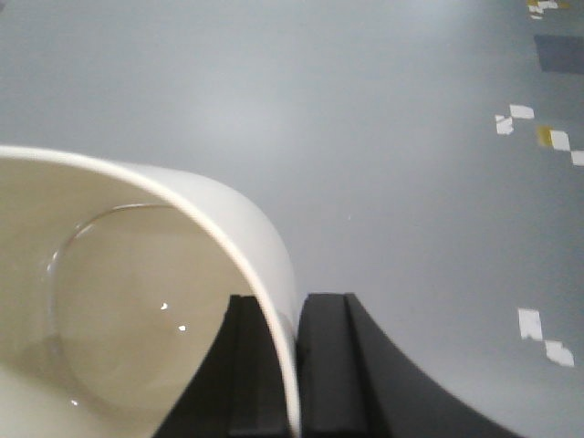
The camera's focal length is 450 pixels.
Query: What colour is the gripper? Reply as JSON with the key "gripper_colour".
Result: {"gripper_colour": "black"}
Query: Tell me how far into the scene the spot seen at (119,302) sits, measured from the camera. Give it in feet. Number only.
Result: 0.6
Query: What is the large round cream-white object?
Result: A round dish, like a bowl
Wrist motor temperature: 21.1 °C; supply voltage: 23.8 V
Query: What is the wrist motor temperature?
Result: 21.1 °C
Query: Estimate the camera's range to the point at (151,109). Give it in feet. Number only.
Result: 4.6
Query: Compute the depth of the point at (20,397) in camera coordinates. Give it in feet. Number only.
Result: 0.5
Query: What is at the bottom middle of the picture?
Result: The gripper's fingers
Query: How far does the point at (60,347) sit from the point at (151,109)? Give it in feet. Number only.
Result: 4.3
